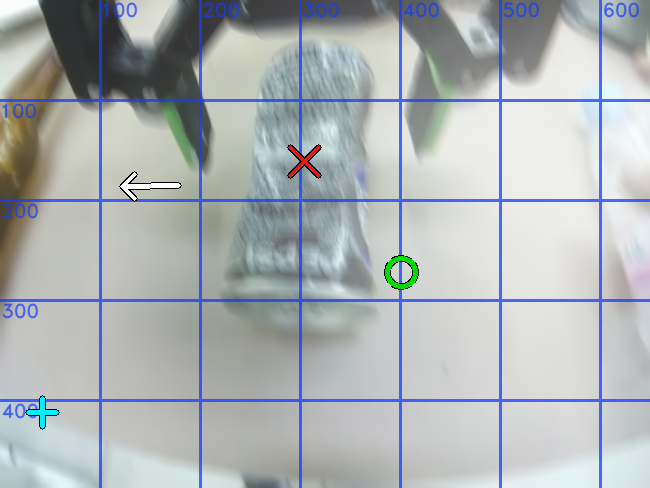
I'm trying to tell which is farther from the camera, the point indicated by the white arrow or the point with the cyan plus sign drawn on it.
the point indicated by the white arrow
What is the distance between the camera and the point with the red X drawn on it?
118 mm
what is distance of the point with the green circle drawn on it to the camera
145 mm
